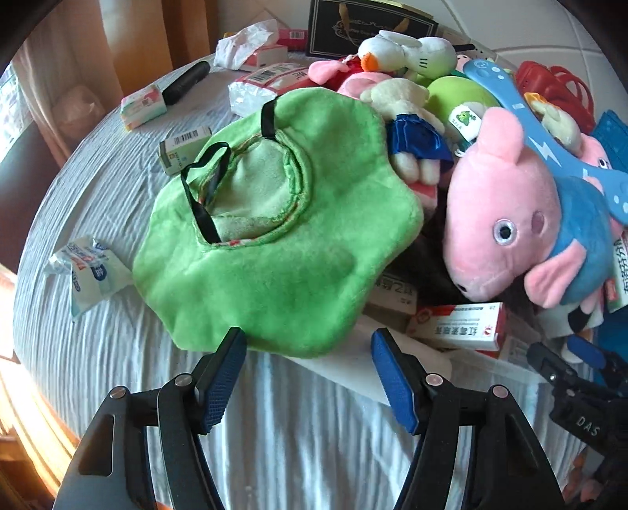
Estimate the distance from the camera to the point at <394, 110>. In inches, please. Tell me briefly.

The camera is 6.0 inches from the point at <394, 110>.

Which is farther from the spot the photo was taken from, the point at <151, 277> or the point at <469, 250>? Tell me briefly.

Probably the point at <151, 277>.

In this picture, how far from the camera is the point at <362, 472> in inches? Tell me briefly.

The camera is 4.9 inches from the point at <362, 472>.

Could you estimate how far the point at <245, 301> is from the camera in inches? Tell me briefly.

About 5.0 inches.

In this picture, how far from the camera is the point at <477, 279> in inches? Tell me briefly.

I'd estimate 4.7 inches.

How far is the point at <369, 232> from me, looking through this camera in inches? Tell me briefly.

I'd say 5.3 inches.

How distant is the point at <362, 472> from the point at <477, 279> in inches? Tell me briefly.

Somewhere around 6.0 inches.

